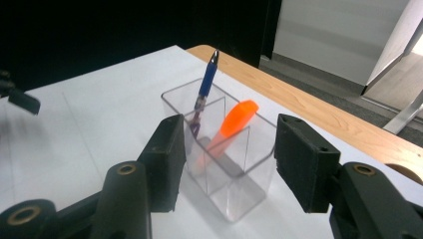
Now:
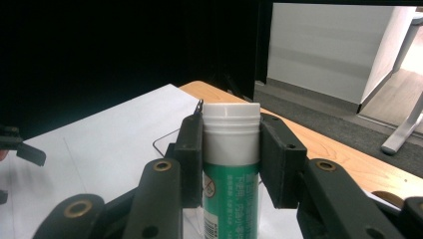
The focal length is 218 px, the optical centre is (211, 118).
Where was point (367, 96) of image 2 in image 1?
[374, 78]
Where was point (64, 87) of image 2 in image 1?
[62, 43]
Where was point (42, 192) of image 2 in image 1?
[41, 144]
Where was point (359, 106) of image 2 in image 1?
[364, 87]
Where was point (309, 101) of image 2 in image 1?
[314, 79]
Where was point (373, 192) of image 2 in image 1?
[387, 164]
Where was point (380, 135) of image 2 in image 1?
[382, 118]
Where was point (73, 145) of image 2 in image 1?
[72, 100]
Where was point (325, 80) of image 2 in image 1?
[333, 58]
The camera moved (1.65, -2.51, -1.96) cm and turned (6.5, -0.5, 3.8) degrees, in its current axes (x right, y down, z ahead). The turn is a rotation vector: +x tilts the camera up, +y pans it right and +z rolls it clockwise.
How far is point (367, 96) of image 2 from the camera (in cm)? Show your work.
Same point in image 1: (374, 78)
Lens distortion: small
Without the rotation = (374, 78) rotated by (-6.5, 0.5, -3.8) degrees = (372, 92)
Shift in x = 372 − 367 = 5 px, too small to triangulate
Depth by eye ≈ 151.5 cm
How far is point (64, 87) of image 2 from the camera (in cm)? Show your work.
Same point in image 1: (62, 43)
Lens distortion: small
Without the rotation = (62, 43) rotated by (-6.5, 0.5, -3.8) degrees = (65, 80)
Shift in y = 80 − 87 = -7 px, too small to triangulate
Depth by eye ≈ 84.5 cm
